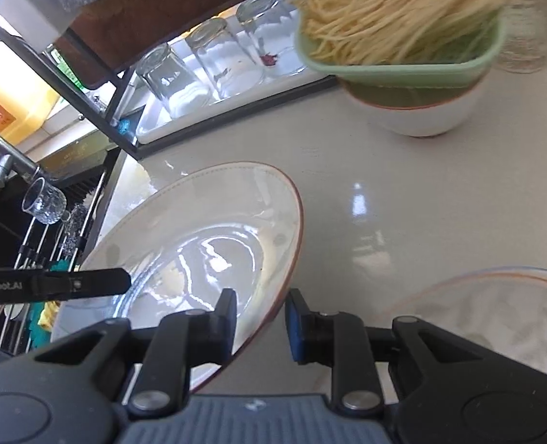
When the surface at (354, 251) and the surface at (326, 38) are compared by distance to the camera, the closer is the surface at (326, 38).
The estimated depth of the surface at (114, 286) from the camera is 193mm.
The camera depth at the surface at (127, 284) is 200mm.
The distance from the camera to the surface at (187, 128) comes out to 392mm.
